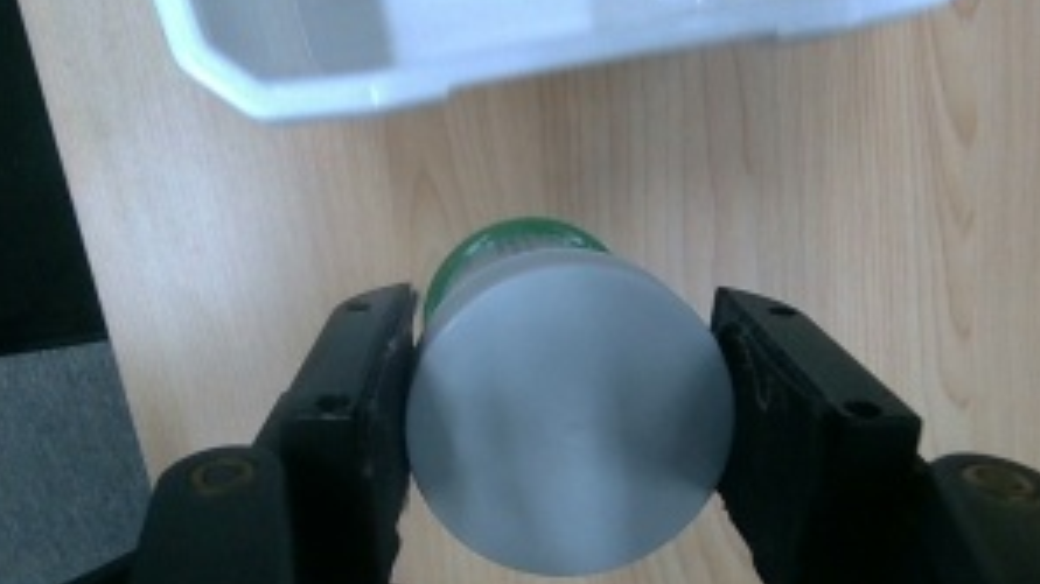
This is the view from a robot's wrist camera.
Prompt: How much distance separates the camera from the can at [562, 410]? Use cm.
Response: Somewhere near 8.9 cm.

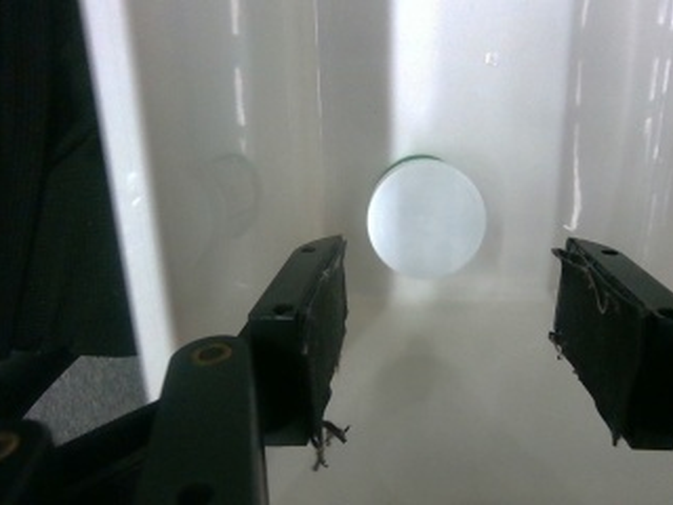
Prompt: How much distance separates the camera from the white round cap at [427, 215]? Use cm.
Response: Somewhere near 15.0 cm.

